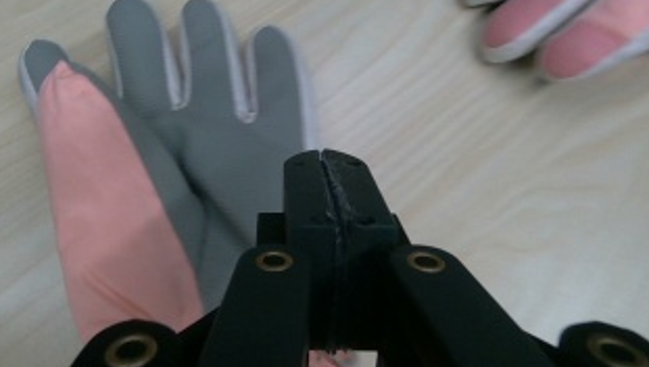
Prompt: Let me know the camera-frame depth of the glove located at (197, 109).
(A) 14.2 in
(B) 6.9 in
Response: B

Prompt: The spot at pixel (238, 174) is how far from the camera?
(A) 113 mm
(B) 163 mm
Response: B

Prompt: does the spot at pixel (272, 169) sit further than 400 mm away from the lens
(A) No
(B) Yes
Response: A

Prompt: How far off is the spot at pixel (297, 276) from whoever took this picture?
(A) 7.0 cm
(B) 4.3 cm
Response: A

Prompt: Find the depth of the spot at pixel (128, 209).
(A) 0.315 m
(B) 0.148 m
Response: B

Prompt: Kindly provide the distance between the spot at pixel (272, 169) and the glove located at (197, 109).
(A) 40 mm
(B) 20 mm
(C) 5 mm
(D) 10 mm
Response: A

